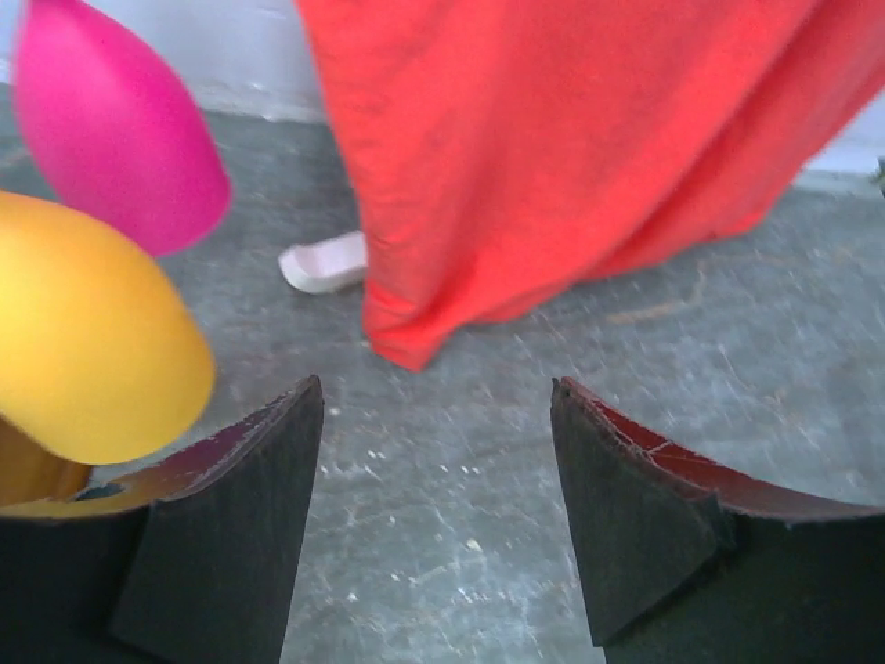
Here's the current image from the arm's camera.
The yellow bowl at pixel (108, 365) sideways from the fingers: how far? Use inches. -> Left 4.7 inches
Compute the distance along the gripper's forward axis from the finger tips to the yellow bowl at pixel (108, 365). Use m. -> 0.033 metres
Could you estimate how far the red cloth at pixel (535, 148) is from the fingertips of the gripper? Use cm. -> 14.2 centimetres
